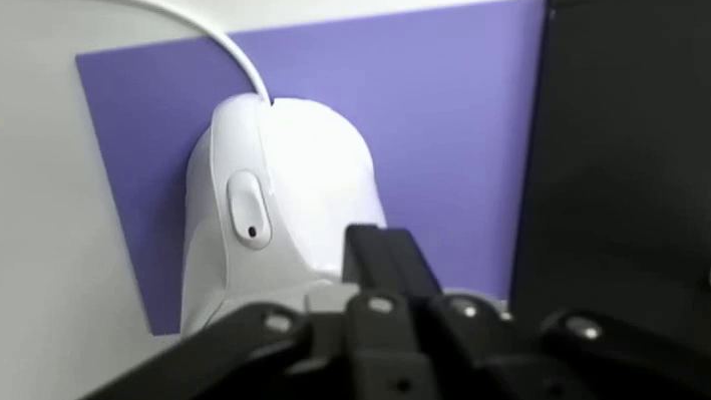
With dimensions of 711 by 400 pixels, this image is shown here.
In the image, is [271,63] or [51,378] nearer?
[271,63]

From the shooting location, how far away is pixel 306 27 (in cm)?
47.4

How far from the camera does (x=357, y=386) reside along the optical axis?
0.328 ft

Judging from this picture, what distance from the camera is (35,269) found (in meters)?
0.554

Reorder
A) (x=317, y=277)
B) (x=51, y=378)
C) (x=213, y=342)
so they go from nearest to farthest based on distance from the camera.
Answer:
(x=213, y=342), (x=317, y=277), (x=51, y=378)

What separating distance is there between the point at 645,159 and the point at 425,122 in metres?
0.162

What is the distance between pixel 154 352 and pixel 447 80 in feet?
1.100

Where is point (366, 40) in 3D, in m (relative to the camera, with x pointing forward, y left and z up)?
(0.485, -0.006, 0.104)

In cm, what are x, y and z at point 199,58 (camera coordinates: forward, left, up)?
(47.5, 10.3, 9.3)

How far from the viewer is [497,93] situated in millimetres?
521

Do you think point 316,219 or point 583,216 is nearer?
point 316,219

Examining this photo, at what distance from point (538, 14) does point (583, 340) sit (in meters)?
0.403

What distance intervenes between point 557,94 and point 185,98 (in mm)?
252

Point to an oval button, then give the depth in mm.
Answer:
(249,210), 346 mm

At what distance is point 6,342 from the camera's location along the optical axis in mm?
594

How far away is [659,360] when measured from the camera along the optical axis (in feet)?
0.392

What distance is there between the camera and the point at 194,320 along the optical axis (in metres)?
0.380

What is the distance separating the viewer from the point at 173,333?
0.611 metres
